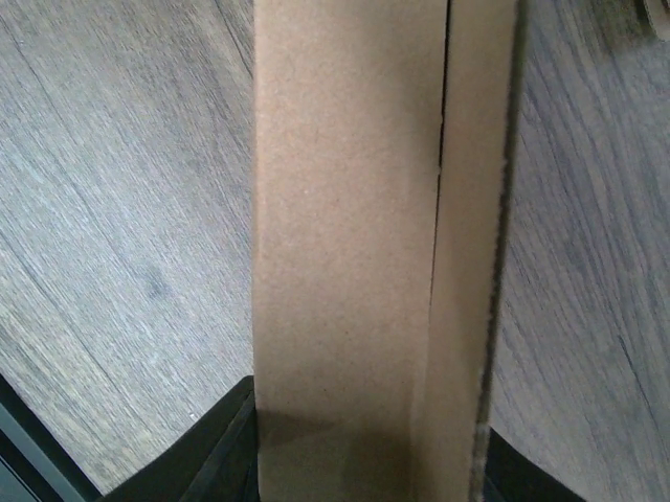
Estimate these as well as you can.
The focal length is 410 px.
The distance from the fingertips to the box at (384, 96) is 6.6 centimeters.
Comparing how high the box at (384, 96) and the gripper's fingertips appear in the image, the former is higher.
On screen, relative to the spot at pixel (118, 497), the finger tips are higher.
